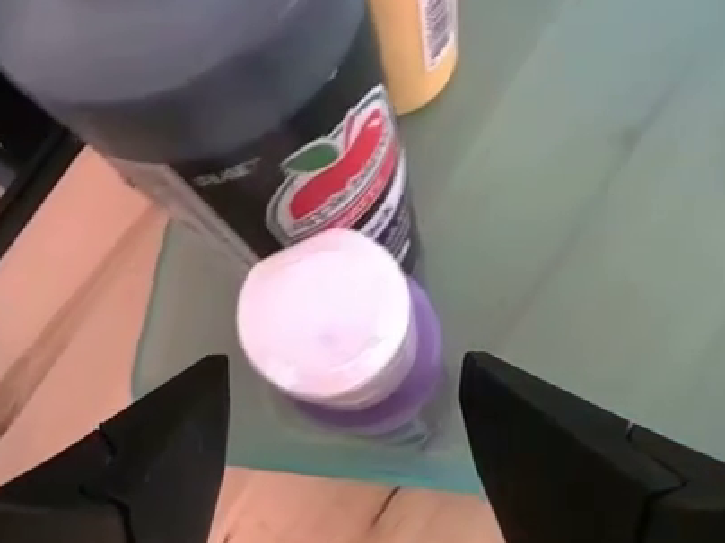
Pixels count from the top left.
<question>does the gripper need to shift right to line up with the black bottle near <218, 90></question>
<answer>No</answer>
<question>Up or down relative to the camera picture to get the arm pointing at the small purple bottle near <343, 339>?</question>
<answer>Up</answer>
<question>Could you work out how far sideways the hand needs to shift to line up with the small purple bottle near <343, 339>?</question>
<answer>4 millimeters left</answer>
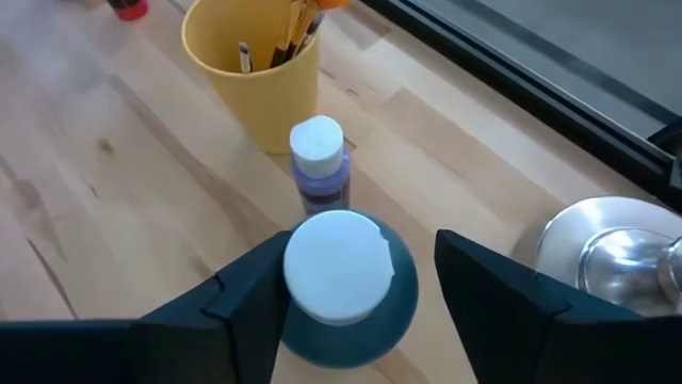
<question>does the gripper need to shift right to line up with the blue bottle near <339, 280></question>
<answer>No</answer>
